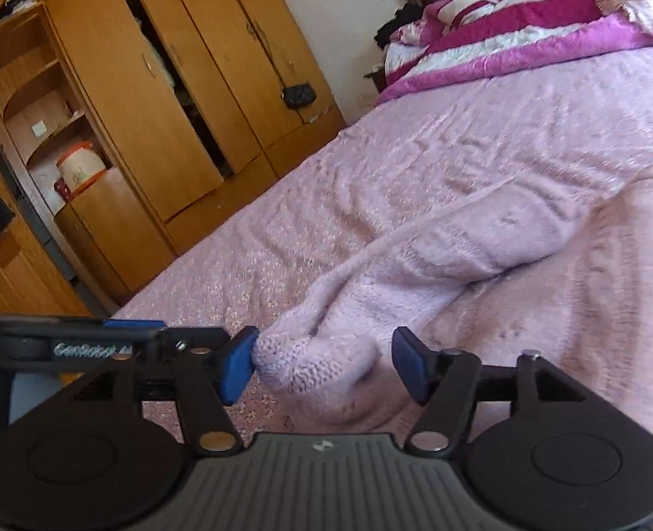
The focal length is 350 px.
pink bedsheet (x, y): (493, 132)
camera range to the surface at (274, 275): 16.9 in
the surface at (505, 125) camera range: 20.4 in
